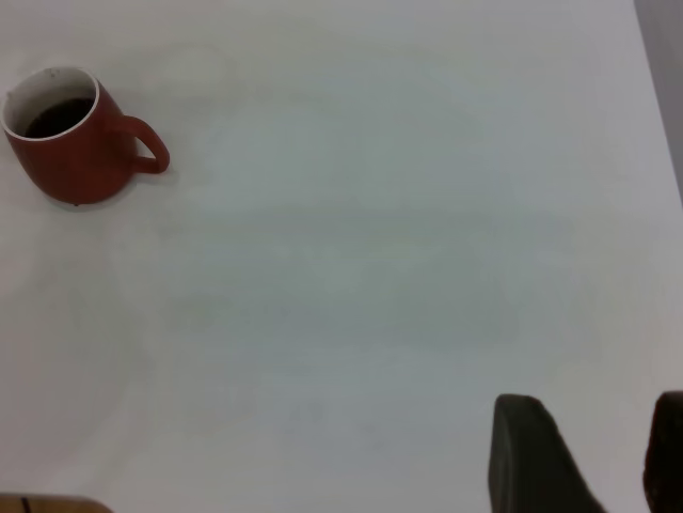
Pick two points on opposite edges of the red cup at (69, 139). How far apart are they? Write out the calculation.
True span ≈ 8.9 cm
Edges: (24, 167), (120, 110)
Apparent span = sqrt((120 - 24)^2 + (167 - 110)^2) = 112 px
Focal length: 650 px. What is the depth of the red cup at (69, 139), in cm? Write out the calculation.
Distance from the camera = focal length * true span / apparent span = 650 * 8.9 / 112 = 51.7 cm
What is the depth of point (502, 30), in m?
0.659
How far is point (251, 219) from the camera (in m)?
0.557
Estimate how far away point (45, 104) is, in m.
0.539
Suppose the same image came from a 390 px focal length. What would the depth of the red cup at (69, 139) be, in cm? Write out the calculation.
Distance from the camera = focal length * true span / apparent span = 390 * 8.9 / 112 = 31.0 cm
